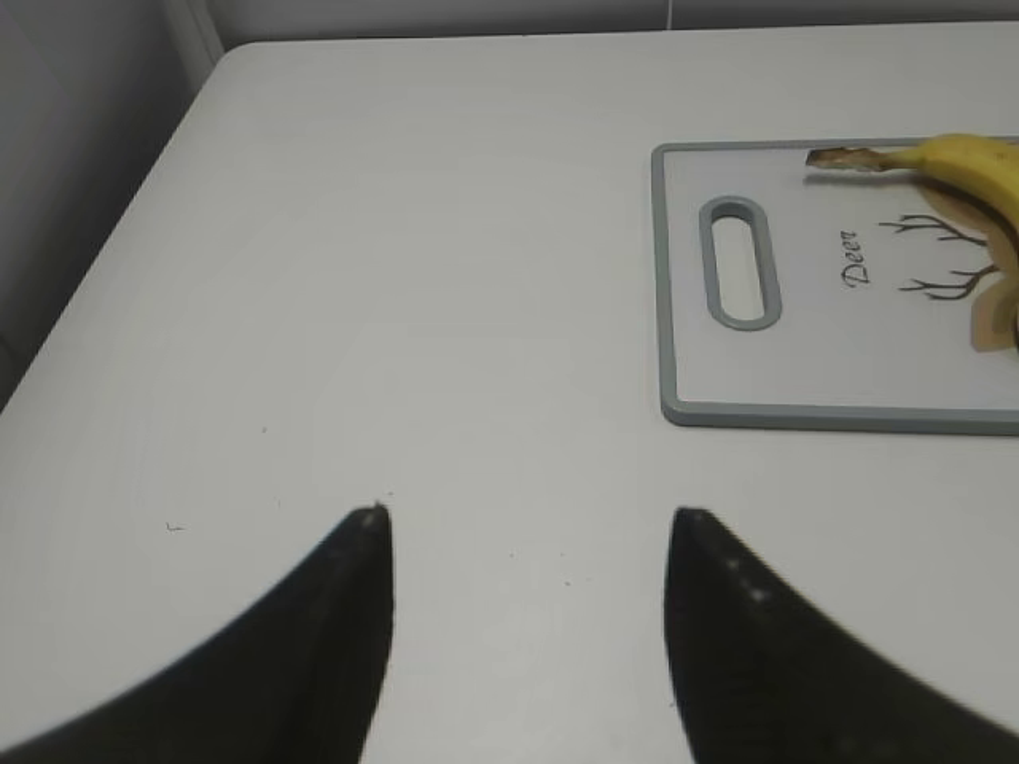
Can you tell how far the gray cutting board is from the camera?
0.431 meters.
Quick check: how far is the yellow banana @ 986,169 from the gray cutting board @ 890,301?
0.105 meters.
